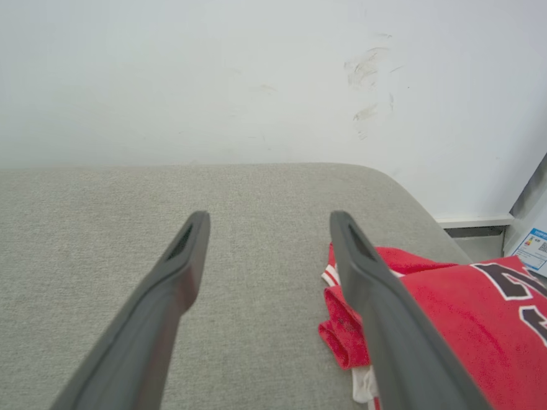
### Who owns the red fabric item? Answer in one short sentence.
I can't tell from the photo who owns it.

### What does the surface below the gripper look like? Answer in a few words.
A flat, grey, speckled surface

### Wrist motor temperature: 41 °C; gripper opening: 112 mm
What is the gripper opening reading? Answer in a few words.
112 mm

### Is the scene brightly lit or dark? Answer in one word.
Bright

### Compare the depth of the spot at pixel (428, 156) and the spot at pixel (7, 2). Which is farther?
spot at pixel (428, 156)

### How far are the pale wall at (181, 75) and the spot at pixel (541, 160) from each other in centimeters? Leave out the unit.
86.4

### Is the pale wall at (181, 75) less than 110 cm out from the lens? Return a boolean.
True

